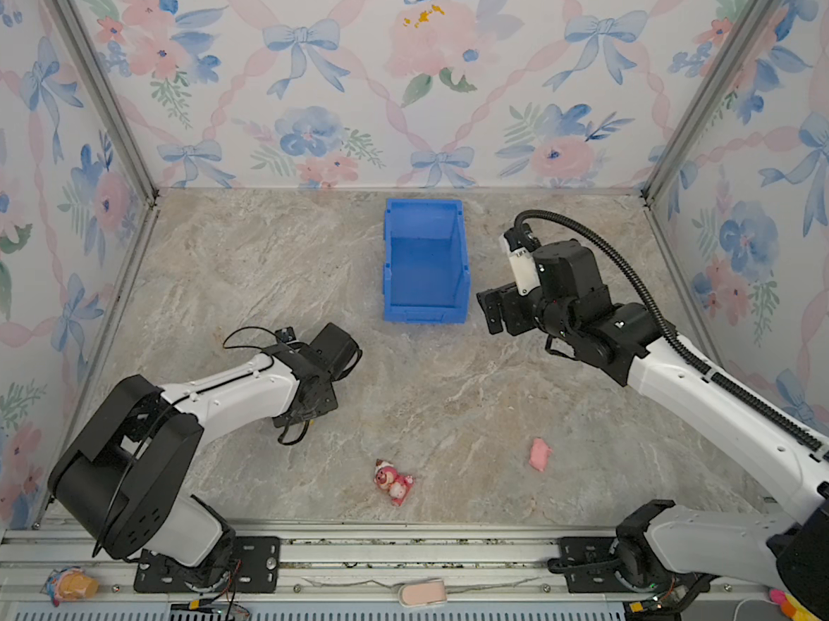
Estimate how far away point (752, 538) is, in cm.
50.8
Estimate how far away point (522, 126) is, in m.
1.125
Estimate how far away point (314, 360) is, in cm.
72.4
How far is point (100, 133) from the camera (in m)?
1.067
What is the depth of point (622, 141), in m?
1.150
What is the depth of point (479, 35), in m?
0.971
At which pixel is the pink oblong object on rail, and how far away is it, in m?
(423, 593), 0.713 m
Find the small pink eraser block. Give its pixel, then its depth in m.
(540, 453), 0.837 m
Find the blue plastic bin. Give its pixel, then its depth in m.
(416, 231), 1.109 m
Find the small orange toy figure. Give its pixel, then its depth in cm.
(71, 583), 71.4 cm
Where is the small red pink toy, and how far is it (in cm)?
(398, 485), 79.5 cm
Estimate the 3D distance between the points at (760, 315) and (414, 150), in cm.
72.2
